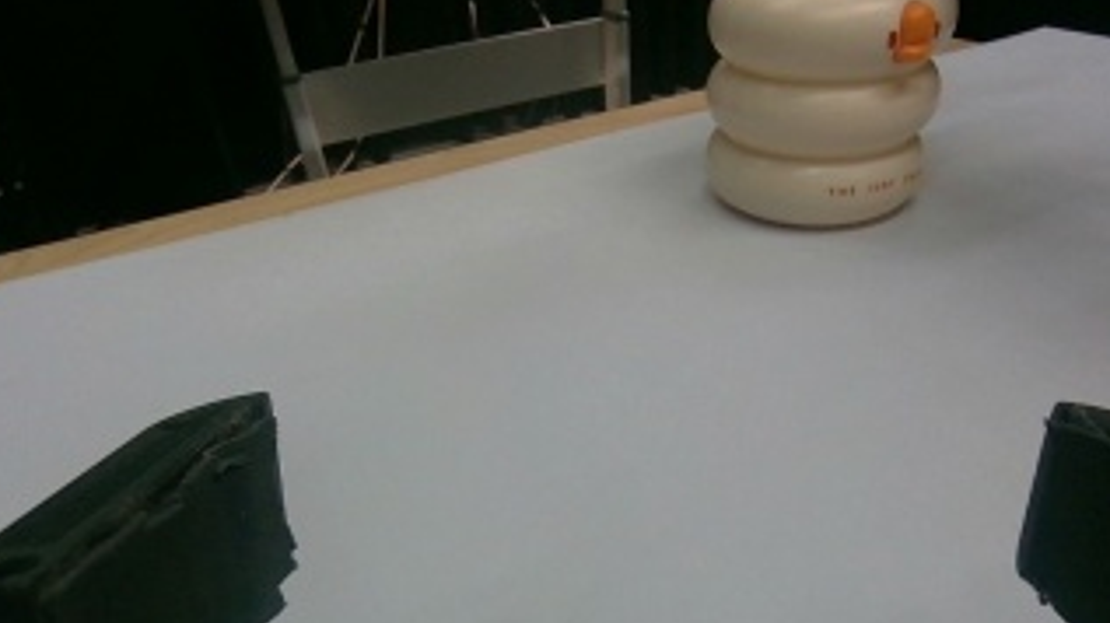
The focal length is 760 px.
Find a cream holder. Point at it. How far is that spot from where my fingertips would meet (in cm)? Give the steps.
Where the fingertips would meet: pixel (650, 443), depth ≈ 11.2 cm
Cream holder: pixel (824, 82), depth ≈ 30.7 cm
Forward = object depth - fingertip depth = 30.7 - 11.2 = 19.5 cm
Right of the fingertips ≈ 9.0 cm
Down from the fingertips ≈ -13.5 cm
Distance = sqrt(forward^2 + right^2 + down^2) = sqrt(19.5^2 + 9.0^2 + (-13.5)^2) = 25.4 cm
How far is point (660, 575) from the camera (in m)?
0.20
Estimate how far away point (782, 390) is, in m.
0.26
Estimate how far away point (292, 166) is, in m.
1.67
